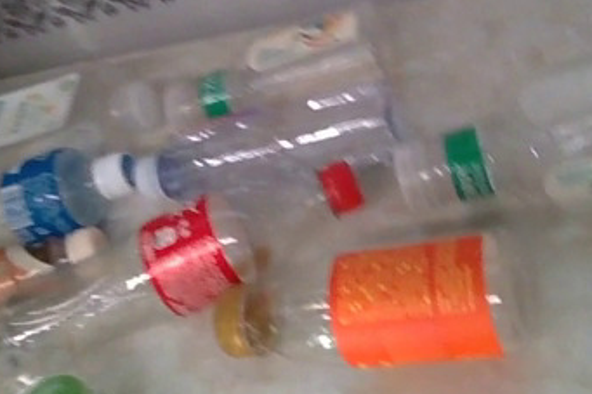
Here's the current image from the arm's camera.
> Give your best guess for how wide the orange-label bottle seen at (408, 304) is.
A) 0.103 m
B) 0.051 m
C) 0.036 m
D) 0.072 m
D
